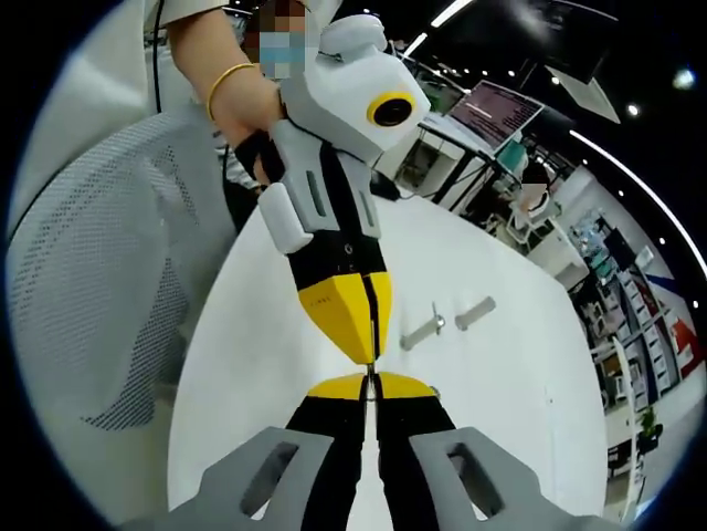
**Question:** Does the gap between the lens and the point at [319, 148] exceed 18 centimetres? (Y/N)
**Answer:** N

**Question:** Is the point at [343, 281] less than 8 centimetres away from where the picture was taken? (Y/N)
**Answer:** N

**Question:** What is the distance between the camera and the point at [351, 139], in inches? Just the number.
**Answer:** 5.0

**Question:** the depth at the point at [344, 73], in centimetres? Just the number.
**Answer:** 8.2

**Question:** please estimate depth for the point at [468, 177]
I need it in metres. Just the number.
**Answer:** 1.791

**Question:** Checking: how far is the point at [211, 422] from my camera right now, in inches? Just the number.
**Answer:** 5.0

